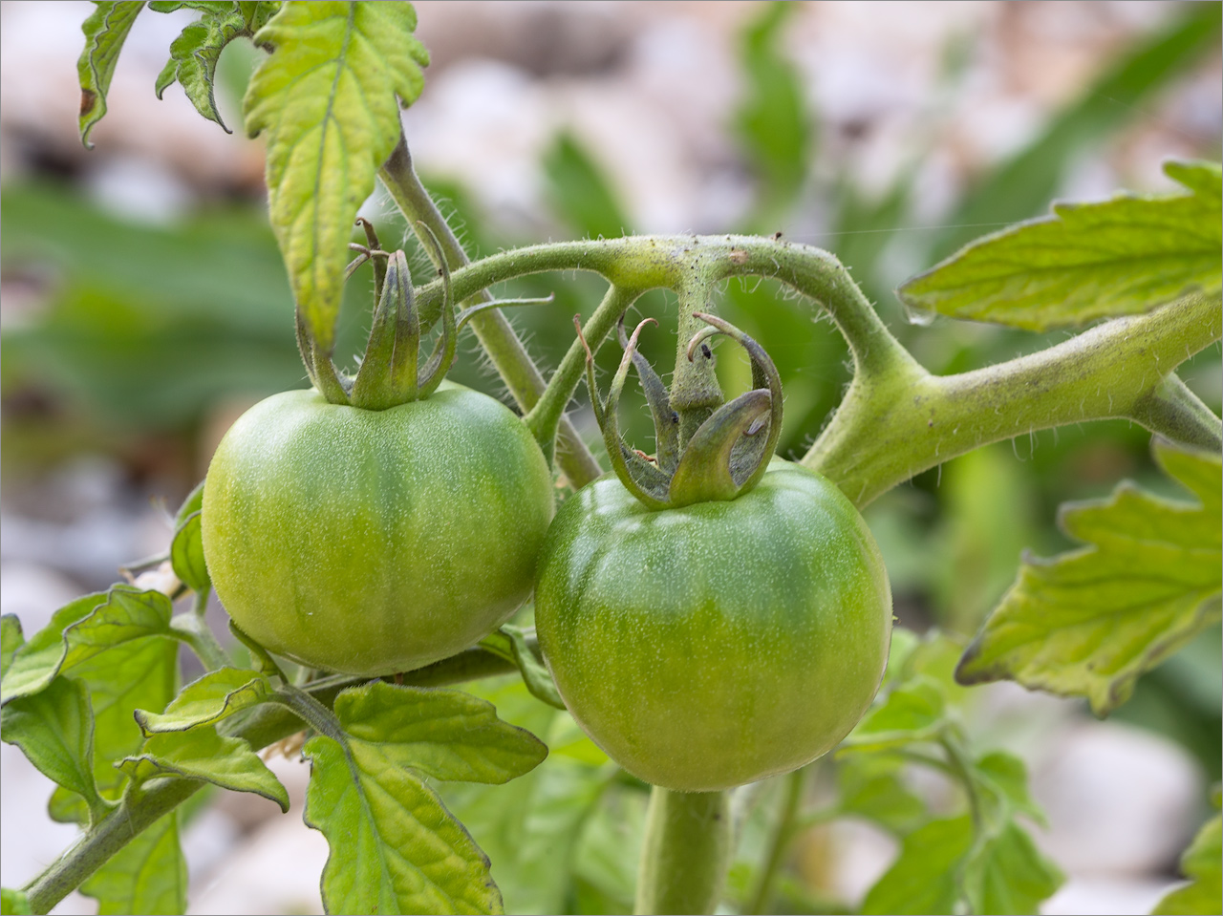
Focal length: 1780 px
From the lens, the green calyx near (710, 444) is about 26 cm away.
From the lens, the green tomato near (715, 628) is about 25 cm away.
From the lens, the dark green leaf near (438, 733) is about 27 cm away.
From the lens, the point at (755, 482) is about 27 cm away.
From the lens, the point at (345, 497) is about 26 cm away.
